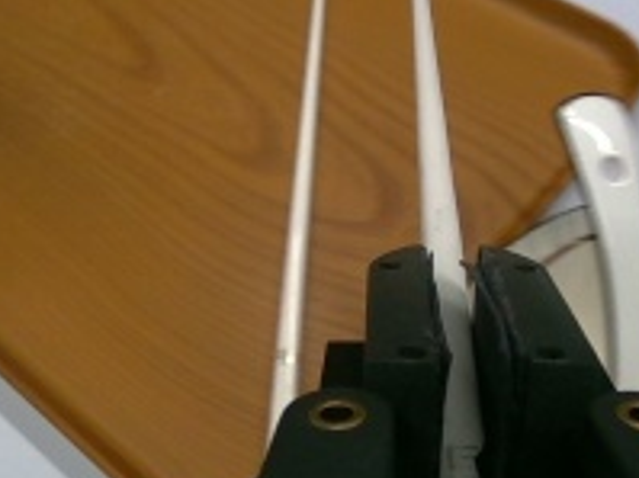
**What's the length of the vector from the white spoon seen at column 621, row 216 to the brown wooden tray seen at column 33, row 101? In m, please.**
0.237 m.

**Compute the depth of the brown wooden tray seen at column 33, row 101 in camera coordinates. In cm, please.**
29.7 cm.

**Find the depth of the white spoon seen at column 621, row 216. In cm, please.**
15.5 cm.

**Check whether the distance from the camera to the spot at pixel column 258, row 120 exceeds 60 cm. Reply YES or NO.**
NO.

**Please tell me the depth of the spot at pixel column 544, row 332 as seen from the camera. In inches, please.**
3.1 in.

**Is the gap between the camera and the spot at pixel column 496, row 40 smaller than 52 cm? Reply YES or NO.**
YES.

